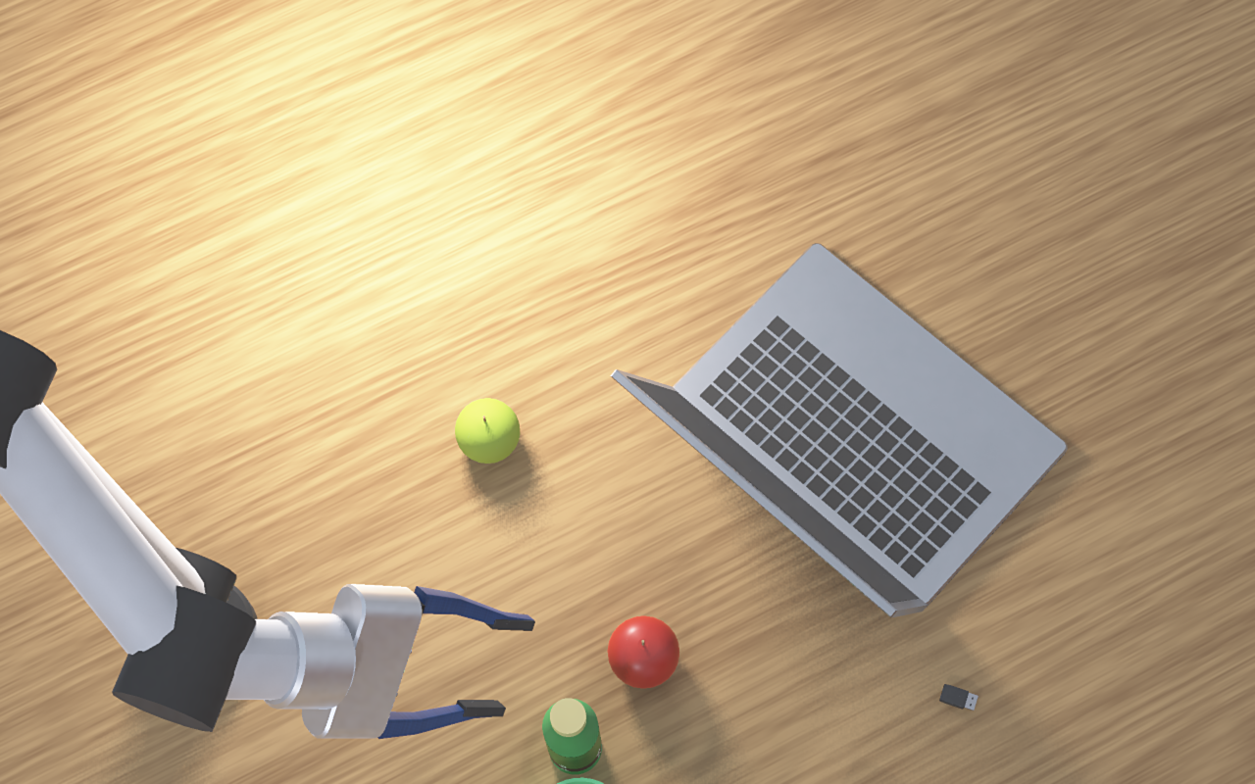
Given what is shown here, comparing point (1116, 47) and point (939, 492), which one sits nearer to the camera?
point (939, 492)

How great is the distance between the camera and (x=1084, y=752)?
5.994 feet

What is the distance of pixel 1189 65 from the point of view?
2069 millimetres

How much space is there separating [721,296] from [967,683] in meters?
0.438

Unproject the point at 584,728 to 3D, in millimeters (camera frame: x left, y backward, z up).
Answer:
(36, -1724, -282)

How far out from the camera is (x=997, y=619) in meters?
1.871

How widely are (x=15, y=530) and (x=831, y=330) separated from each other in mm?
790

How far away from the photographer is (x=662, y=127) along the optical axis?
2.057 meters

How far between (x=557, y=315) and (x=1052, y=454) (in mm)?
487

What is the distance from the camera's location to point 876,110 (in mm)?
2059

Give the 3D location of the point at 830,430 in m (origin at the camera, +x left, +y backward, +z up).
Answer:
(-0.190, -1.926, -0.036)

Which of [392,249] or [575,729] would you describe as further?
[392,249]

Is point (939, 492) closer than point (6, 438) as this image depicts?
No

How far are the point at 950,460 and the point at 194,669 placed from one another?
2.715 feet

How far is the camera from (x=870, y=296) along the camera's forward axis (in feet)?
6.477

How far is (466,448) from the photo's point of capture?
6.229 ft

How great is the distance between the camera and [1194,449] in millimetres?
1925

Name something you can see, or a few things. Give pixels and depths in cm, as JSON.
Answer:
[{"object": "bottle", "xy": [572, 736], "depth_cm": 171.5}, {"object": "plug", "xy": [958, 697], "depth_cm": 183.8}]
